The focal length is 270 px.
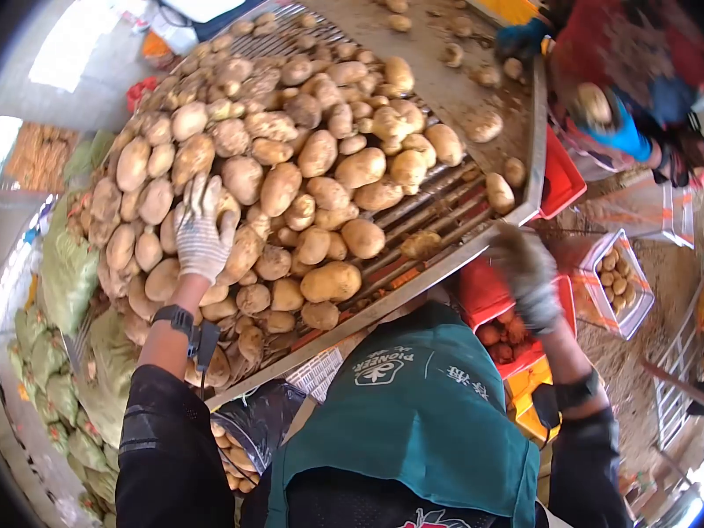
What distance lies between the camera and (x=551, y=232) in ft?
3.393

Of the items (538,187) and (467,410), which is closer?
(467,410)

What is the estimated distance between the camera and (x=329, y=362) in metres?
1.187

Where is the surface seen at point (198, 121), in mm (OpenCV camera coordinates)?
(-252, -232, 343)

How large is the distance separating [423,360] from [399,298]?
12.8 centimetres

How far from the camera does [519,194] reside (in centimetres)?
40.6

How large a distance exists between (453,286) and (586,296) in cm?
51.9

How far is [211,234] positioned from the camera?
368mm

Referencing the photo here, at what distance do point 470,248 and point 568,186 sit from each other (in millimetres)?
505

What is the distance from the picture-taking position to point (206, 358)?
0.314 metres

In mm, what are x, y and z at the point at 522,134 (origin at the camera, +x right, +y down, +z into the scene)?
(352, -274, 433)

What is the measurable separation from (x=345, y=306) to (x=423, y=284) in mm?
156

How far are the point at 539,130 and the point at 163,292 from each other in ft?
2.427

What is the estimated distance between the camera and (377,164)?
409 mm

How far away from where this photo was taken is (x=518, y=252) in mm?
277

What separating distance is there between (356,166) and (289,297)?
0.824 feet

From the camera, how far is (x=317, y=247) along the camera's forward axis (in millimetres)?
425

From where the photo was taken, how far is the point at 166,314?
274 millimetres

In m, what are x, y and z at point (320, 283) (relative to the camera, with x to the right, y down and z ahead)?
(-0.052, 0.032, 0.437)
